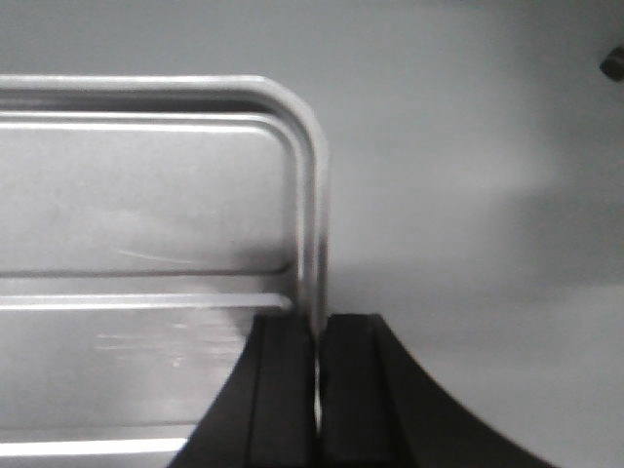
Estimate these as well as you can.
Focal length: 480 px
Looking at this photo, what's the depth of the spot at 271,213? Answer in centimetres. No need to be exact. The camera is 12 centimetres from the spot at 271,213.
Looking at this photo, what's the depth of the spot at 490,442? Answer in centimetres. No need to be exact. The camera is 7 centimetres from the spot at 490,442.
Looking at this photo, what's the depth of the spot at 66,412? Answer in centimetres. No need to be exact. The camera is 13 centimetres from the spot at 66,412.
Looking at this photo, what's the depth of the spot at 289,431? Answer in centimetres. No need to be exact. The camera is 7 centimetres from the spot at 289,431.
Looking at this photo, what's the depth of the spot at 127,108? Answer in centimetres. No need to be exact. The camera is 11 centimetres from the spot at 127,108.
